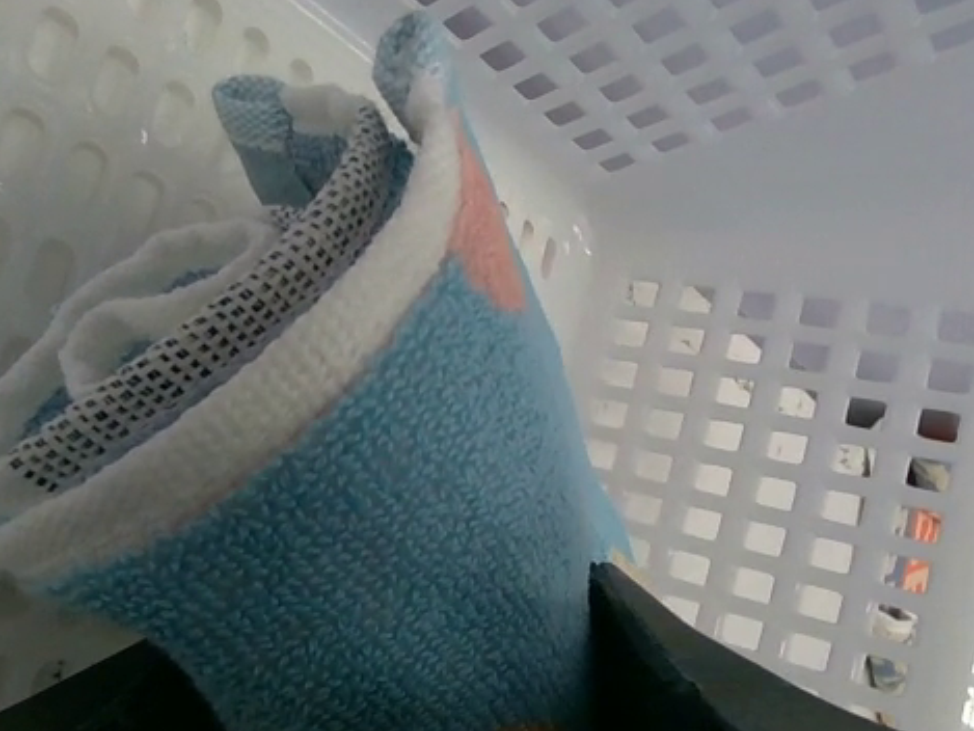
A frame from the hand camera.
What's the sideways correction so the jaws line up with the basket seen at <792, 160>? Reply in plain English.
7.5 centimeters right, roughly.
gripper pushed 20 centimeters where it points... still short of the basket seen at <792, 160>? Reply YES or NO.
NO
